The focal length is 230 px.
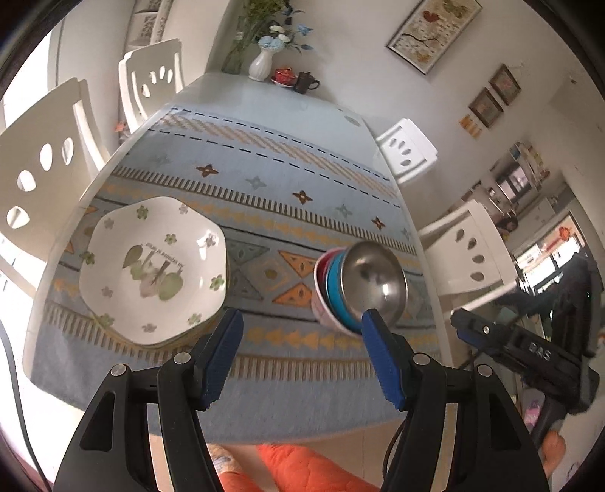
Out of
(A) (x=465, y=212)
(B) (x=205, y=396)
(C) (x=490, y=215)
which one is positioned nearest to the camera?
(B) (x=205, y=396)

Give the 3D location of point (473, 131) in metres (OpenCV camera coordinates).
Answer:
(1.096, -0.763, 1.016)

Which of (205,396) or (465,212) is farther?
(465,212)

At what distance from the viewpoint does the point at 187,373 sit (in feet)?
0.221

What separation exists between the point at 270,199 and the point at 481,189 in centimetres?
409.7

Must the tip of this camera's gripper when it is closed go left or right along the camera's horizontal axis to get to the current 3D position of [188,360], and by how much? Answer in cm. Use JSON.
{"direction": "left", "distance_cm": 4.1}

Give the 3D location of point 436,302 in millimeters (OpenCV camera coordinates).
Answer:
(322, 118, 472)

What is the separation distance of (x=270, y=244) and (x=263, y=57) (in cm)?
87.1

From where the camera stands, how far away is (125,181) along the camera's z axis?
0.306m

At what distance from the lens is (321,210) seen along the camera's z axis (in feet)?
1.521

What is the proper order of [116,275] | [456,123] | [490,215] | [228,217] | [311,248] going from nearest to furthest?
[116,275]
[228,217]
[311,248]
[456,123]
[490,215]

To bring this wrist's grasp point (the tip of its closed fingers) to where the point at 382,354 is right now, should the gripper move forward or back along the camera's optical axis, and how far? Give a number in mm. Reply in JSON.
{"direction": "back", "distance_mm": 45}

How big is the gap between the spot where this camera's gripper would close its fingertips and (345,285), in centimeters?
14.0

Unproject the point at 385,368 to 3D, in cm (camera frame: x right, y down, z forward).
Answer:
(3.4, 4.6, 8.0)

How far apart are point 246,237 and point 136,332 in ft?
0.715

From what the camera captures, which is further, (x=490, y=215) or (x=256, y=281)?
(x=490, y=215)

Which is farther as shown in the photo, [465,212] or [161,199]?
[465,212]

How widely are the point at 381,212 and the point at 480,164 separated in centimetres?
138.3

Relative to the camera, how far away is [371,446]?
24.4 centimetres

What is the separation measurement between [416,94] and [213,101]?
39.74 inches

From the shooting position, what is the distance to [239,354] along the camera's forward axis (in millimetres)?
259

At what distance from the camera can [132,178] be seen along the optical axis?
0.315 metres

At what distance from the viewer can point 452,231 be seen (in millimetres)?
732

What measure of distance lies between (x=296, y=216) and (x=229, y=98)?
51.5 centimetres

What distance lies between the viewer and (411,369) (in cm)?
7.1

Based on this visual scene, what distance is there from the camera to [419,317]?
0.422 meters

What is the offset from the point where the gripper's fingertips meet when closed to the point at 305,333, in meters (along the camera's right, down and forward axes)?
(0.008, 0.078, 0.180)
